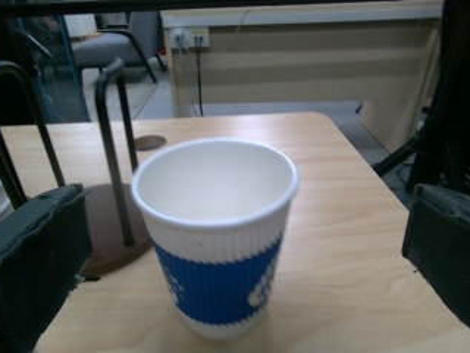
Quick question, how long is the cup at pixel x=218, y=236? 0.101 m.
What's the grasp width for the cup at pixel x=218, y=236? 0.064 m.
